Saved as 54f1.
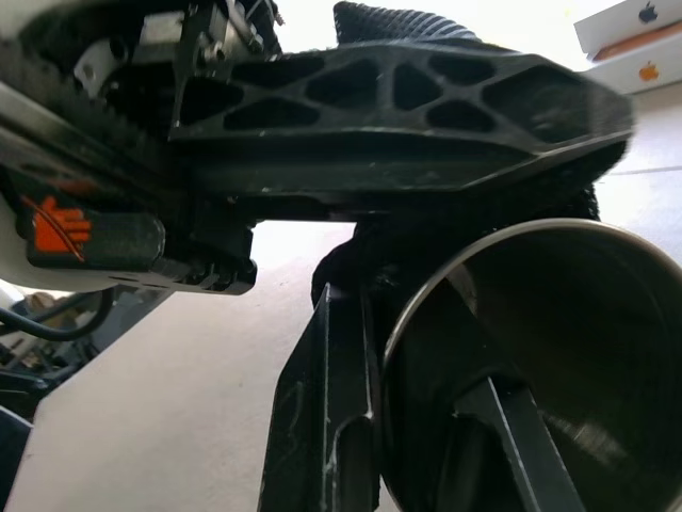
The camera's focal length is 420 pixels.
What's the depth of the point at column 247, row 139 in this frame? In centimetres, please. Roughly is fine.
6 cm
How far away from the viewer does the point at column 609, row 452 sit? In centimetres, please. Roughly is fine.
9 cm
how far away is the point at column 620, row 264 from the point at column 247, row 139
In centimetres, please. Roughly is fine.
7 cm
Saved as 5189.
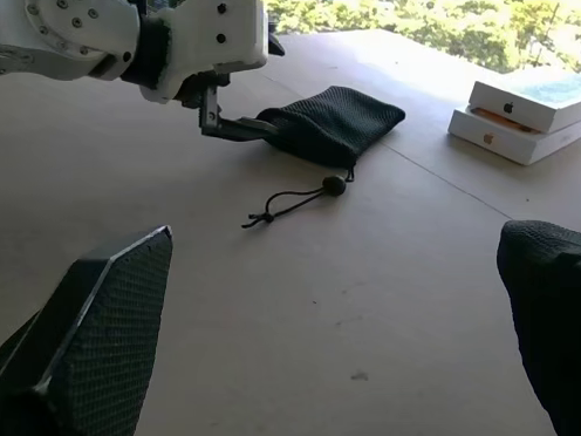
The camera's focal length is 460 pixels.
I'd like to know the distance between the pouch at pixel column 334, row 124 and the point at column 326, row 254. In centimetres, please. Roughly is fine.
17 cm
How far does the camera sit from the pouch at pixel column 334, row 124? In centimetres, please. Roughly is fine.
44 cm
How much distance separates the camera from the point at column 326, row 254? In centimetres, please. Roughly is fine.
31 cm
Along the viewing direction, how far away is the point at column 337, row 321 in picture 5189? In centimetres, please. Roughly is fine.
26 cm
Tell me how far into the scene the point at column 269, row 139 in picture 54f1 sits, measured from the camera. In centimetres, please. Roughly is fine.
6 cm
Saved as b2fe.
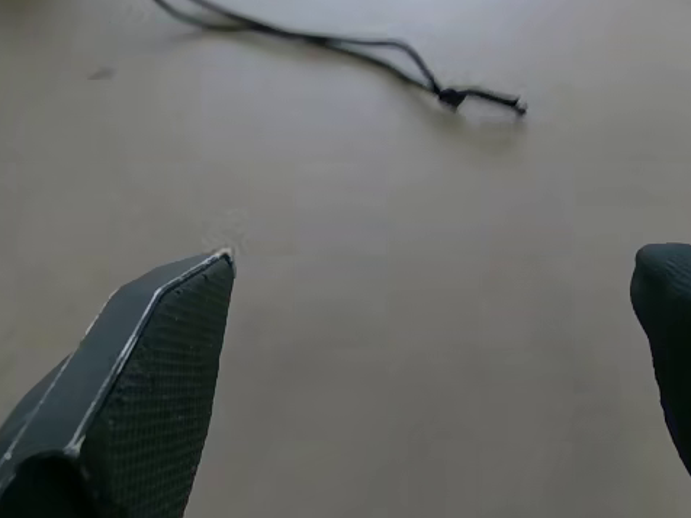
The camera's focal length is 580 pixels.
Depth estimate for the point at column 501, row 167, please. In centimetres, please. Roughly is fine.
19 cm
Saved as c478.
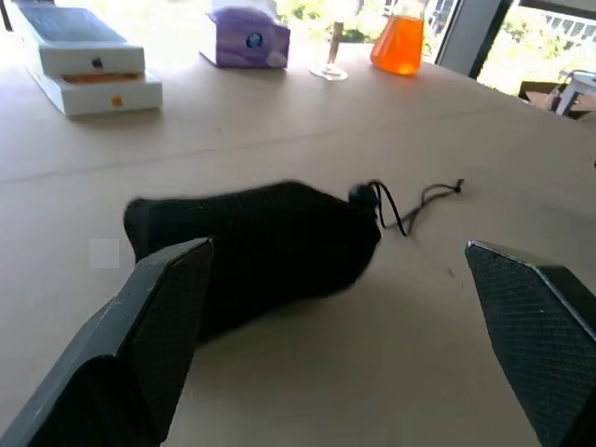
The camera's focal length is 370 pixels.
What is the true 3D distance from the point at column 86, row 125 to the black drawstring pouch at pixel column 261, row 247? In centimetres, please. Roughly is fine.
26 cm
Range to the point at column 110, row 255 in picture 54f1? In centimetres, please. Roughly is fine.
7 cm
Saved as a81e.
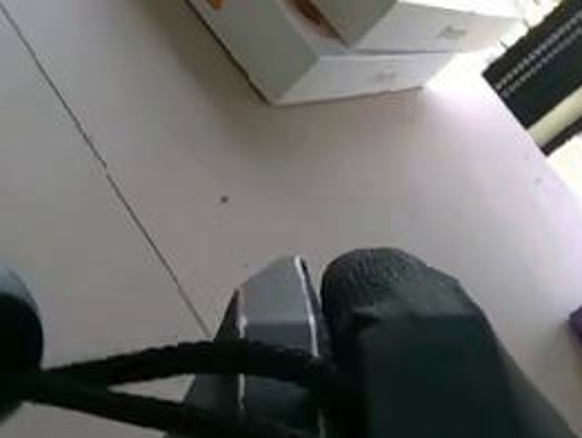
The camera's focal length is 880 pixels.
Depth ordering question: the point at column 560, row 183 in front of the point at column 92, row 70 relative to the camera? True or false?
False
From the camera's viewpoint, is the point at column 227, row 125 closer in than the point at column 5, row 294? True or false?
False
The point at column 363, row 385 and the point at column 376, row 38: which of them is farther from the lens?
The point at column 376, row 38
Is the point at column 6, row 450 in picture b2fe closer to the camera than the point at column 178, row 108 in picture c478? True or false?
True
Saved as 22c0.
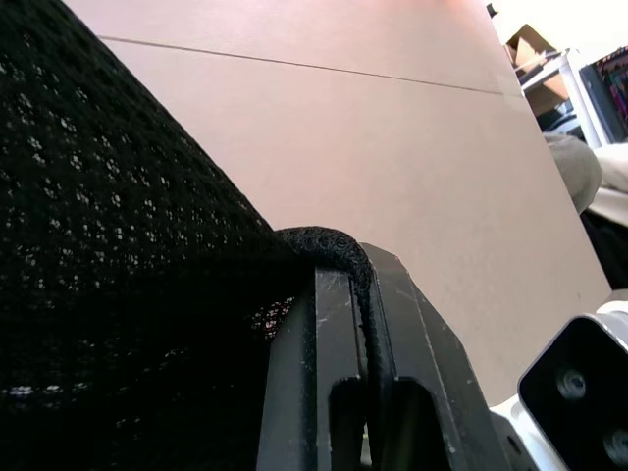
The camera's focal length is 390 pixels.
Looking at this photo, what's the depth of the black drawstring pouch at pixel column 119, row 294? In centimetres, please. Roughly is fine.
8 cm
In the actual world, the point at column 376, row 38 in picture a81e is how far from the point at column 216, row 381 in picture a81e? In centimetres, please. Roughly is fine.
30 cm
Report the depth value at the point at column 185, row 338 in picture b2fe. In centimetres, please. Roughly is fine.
8 cm
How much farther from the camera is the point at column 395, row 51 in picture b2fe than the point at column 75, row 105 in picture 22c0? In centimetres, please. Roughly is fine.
16 cm
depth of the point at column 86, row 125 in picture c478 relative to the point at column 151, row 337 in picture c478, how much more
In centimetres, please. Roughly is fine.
26 cm
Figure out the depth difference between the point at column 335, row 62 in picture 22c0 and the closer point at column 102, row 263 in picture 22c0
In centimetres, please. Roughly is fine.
23 cm
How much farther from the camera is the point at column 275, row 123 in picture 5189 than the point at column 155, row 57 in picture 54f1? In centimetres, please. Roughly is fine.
34 cm
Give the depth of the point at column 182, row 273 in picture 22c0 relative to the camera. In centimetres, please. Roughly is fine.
8 cm
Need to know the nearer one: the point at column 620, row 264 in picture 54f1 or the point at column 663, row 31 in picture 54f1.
The point at column 620, row 264 in picture 54f1
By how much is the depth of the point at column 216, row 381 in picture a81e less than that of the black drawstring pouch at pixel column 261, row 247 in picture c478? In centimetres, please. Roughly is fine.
9 cm
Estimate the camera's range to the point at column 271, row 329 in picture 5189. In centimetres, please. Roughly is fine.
25 cm
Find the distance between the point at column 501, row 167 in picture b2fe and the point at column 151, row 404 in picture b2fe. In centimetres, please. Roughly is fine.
15 cm
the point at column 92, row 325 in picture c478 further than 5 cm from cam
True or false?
True
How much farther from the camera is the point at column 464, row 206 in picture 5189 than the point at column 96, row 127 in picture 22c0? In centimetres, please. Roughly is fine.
32 cm
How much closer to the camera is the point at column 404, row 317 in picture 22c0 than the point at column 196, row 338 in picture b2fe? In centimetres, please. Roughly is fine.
2 cm
